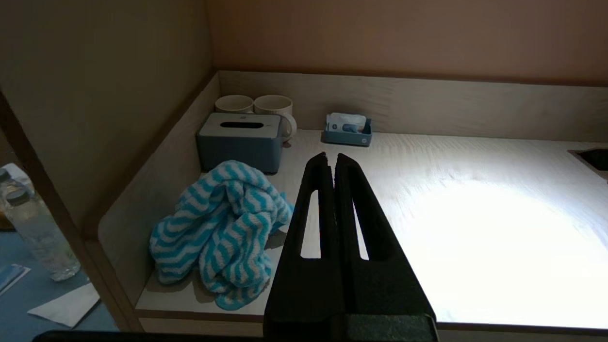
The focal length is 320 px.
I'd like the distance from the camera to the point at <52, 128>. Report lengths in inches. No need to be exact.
11 inches
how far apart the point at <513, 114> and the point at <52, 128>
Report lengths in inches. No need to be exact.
37 inches
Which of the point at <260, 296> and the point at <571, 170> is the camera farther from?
the point at <571, 170>
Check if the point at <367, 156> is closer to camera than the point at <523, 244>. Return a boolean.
false
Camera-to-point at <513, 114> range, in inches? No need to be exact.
32 inches
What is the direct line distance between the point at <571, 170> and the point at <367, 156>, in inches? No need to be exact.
19 inches
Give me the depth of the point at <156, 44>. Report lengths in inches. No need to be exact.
19 inches
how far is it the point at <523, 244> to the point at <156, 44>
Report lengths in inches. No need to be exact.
27 inches
